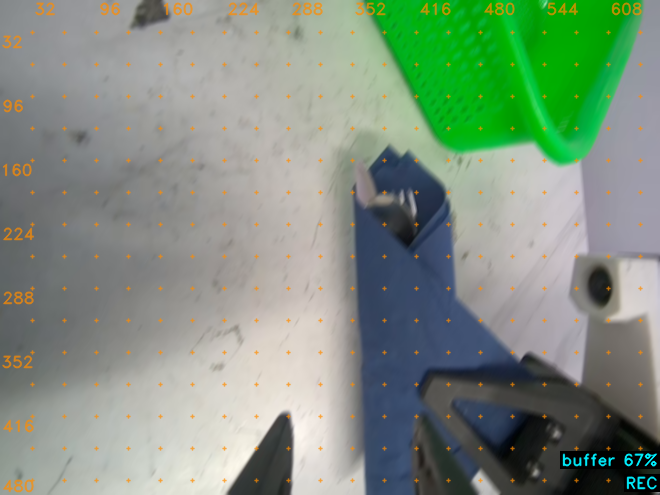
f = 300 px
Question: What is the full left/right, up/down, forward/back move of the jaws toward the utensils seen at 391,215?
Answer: right: 24 millimetres, up: 29 millimetres, forward: 113 millimetres

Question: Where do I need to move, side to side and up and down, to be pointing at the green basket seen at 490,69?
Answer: right: 89 millimetres, up: 105 millimetres

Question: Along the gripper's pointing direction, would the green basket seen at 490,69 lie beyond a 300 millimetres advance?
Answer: no

